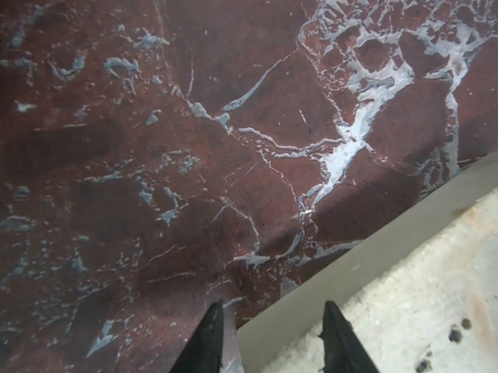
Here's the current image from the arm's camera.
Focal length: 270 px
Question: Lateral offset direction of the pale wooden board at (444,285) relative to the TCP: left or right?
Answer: right

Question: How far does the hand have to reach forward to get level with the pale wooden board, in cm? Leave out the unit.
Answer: 3

